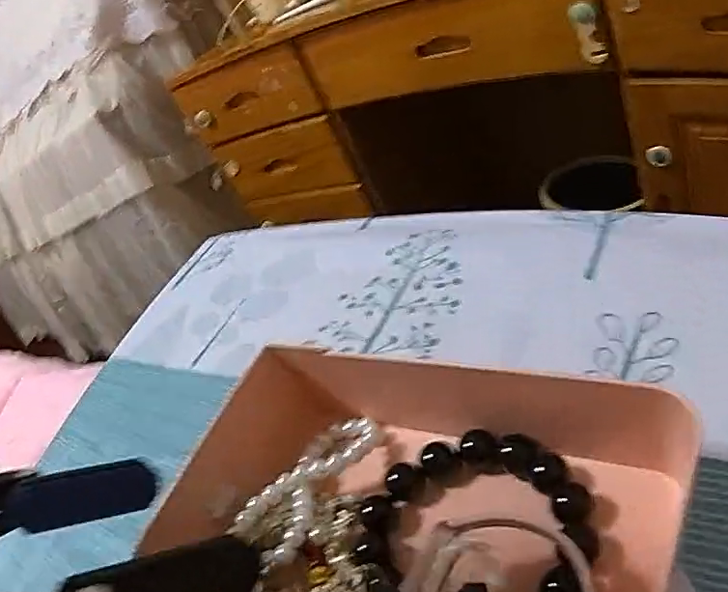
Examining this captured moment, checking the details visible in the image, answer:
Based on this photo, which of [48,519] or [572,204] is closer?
[48,519]

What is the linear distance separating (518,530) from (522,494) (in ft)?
0.053

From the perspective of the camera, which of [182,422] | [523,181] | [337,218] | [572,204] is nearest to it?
[182,422]

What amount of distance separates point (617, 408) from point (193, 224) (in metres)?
1.257

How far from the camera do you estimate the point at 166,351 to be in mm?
396

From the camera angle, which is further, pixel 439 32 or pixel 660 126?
pixel 439 32

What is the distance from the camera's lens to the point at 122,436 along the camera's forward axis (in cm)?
34.4

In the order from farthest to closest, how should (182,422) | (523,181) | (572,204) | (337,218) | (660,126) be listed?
(523,181), (337,218), (572,204), (660,126), (182,422)

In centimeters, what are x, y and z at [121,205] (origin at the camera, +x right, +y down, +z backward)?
(-56.0, -23.5, -129.3)

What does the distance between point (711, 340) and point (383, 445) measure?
0.145 meters

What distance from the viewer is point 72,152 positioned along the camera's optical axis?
1.248 metres

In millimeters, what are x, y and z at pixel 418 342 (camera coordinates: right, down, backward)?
(26, 22, -284)

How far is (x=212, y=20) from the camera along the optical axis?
49.53 inches

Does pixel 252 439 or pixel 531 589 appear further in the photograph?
pixel 252 439

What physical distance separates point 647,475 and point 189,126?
1.175 metres

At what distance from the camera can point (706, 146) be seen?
0.714 m

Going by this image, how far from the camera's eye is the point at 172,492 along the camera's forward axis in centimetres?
20.8

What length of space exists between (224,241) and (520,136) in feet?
3.194

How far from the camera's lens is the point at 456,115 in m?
1.283

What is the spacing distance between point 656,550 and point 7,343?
3.344m

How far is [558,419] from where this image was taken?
0.614 feet

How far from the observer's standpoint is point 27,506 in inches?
6.50

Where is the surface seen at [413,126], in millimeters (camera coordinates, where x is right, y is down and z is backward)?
(94, -352, -1184)
